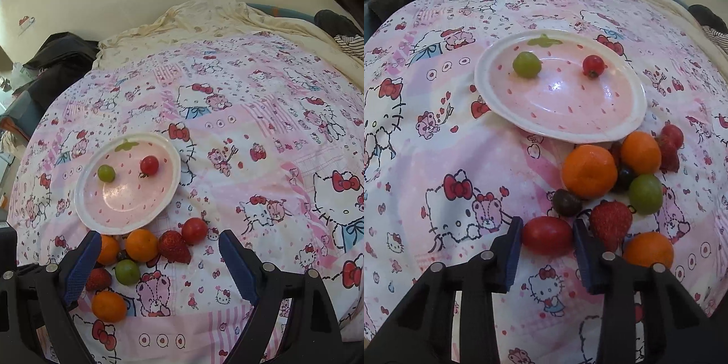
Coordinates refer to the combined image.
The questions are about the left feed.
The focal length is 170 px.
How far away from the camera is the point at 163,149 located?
29.3 cm

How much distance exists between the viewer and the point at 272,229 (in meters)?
0.18

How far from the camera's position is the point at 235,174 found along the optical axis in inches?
9.76

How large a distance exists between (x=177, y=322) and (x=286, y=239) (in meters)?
0.15

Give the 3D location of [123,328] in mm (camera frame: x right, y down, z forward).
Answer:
(-65, 181, 146)

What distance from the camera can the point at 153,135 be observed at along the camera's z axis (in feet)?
0.99

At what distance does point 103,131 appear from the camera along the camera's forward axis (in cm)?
36.8

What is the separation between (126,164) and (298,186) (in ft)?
0.97

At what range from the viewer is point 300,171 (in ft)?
0.69

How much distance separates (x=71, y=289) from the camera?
0.186ft

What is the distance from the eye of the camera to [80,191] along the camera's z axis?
27.7 centimetres

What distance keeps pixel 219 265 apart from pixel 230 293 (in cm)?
3.6

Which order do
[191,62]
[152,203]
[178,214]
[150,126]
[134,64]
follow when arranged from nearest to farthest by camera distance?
[178,214] < [152,203] < [150,126] < [191,62] < [134,64]

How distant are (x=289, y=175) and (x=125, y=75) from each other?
620 mm

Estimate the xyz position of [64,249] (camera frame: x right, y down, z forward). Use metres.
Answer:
(-0.199, 0.118, 0.231)

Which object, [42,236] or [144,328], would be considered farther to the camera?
[42,236]

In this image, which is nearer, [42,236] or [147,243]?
[147,243]
